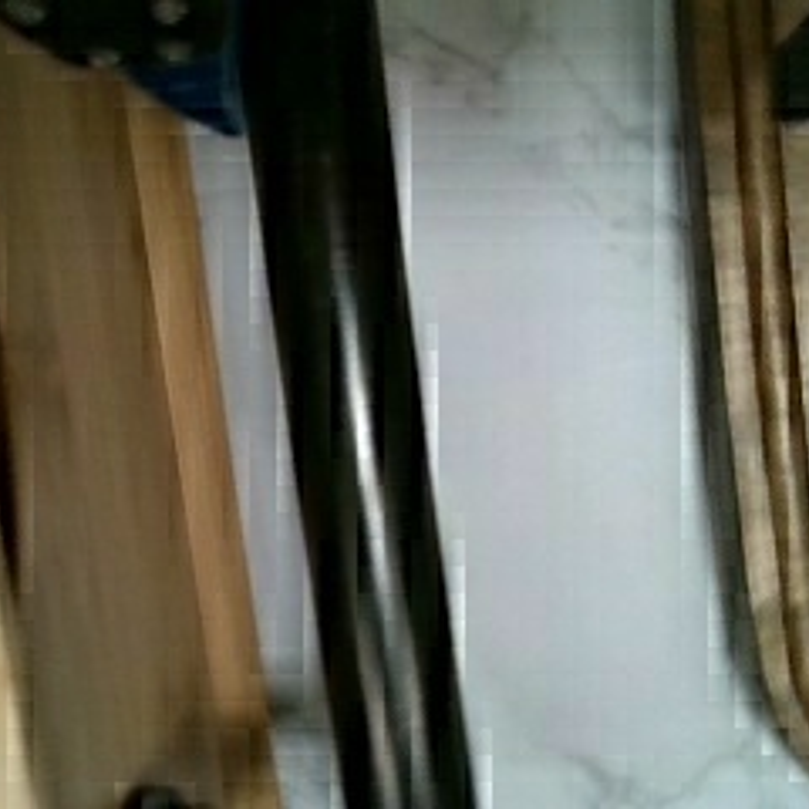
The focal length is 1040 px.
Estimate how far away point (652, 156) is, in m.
0.23
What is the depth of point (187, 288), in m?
0.23
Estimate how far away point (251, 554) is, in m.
0.25
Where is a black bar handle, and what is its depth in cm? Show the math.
Location: (311, 62)
Endpoints: (287, 413), (421, 396)
Span in pixels = sqrt((421 - 287)^2 + (413 - 396)^2) = 135 px
True span: about 2.0 cm
Depth = focal length * true span / span in pixels = 1040 * 2.0 / 135 = 15.4 cm
